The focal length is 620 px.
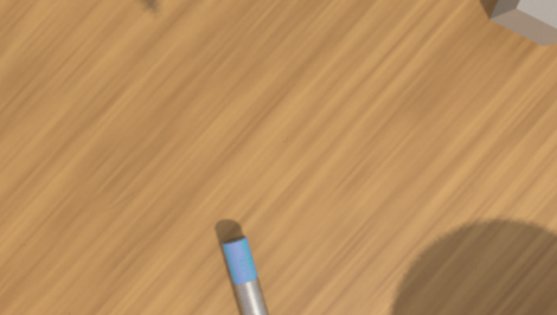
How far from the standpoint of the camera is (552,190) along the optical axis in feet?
0.885

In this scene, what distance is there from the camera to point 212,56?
254 mm

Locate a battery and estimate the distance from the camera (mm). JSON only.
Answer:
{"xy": [249, 291], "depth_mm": 250}

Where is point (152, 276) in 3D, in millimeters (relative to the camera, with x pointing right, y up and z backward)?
(-53, -49, -256)

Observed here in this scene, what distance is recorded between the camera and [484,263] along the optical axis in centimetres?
26.9

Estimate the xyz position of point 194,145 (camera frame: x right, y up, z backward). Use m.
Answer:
(-0.035, 0.005, -0.255)

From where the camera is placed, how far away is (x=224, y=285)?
259 millimetres

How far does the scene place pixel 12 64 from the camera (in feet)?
0.811

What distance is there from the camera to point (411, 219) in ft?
0.869

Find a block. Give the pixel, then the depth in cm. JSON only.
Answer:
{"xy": [544, 2], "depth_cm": 24.1}

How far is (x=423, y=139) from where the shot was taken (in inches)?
10.38

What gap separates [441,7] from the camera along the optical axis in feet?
0.859
